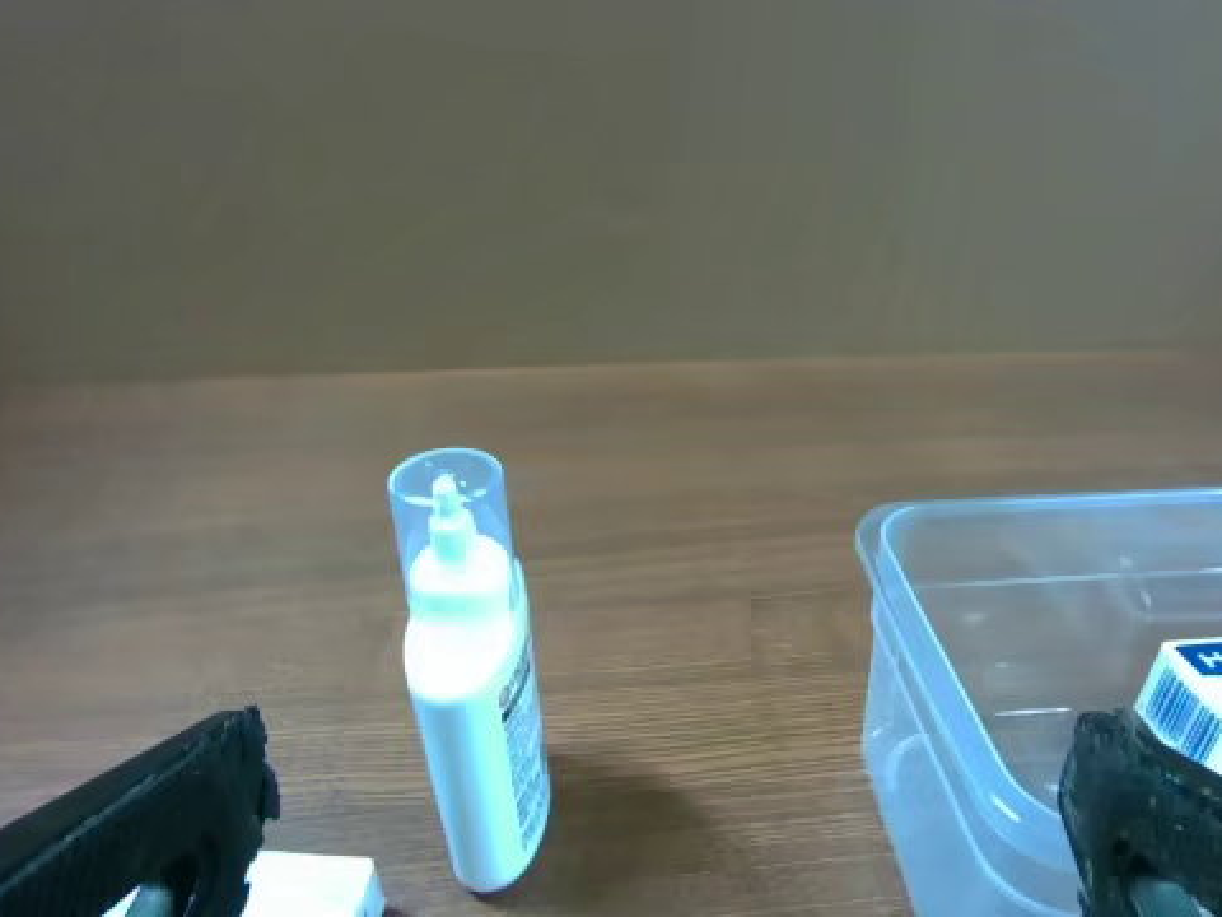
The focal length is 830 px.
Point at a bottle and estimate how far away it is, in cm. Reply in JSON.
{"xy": [469, 640], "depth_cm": 20.5}
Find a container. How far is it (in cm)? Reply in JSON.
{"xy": [1034, 587], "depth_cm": 28.0}
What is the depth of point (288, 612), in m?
0.377
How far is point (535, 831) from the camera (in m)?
0.261
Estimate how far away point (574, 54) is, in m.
0.499
